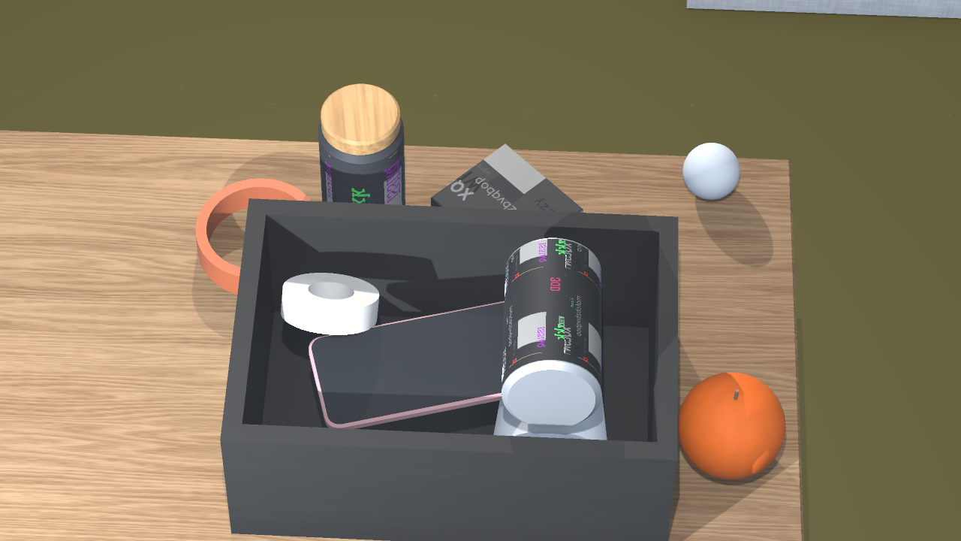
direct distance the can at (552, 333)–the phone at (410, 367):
0.12 m
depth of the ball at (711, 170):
2.05 m
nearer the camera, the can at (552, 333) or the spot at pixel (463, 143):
the can at (552, 333)
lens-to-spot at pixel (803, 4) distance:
3.42 m
